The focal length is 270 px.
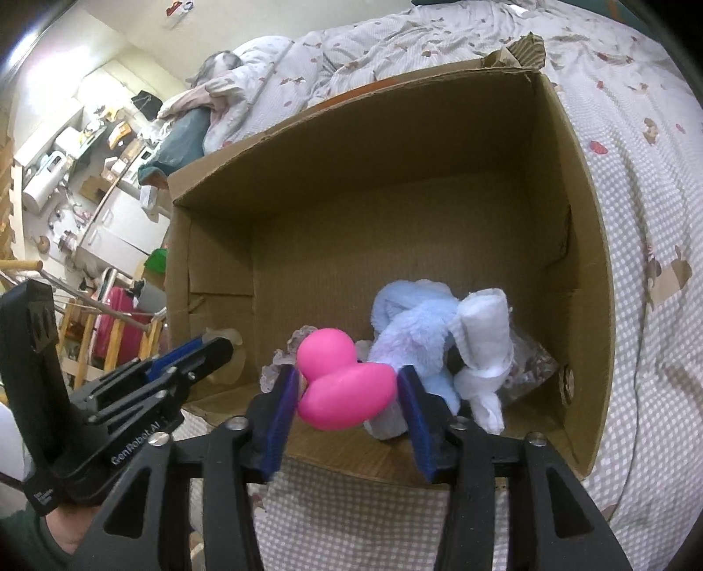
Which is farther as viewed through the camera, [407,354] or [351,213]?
[351,213]

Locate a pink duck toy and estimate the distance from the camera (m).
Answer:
[347, 387], 0.102 m

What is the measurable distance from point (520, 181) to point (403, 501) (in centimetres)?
25.4

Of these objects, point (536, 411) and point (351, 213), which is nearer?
point (536, 411)

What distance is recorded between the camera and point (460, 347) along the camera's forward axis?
119 millimetres

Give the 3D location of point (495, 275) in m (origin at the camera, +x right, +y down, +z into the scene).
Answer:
(0.104, -0.020, 0.172)

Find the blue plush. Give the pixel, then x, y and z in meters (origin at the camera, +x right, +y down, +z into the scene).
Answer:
[418, 325], at (0.032, 0.010, 0.124)

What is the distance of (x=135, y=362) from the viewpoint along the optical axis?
0.156m

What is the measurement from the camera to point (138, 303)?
4.638ft

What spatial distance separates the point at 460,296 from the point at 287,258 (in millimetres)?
168

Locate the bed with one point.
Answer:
[650, 185]

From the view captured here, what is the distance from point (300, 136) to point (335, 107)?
0.107 ft

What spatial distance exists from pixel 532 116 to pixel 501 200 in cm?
7.9

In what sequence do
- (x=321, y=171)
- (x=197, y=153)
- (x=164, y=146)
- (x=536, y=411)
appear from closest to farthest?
(x=536, y=411) < (x=321, y=171) < (x=164, y=146) < (x=197, y=153)

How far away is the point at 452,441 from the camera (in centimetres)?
7.0

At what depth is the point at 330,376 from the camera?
110 millimetres

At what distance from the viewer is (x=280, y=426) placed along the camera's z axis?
0.081m

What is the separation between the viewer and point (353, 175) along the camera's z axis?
19.3 cm

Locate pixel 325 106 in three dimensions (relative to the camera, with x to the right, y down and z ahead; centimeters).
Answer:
(-2.9, -24.2, 26.5)

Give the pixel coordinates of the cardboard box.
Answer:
(585,272)

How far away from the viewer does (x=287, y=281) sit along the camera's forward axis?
26.3 centimetres
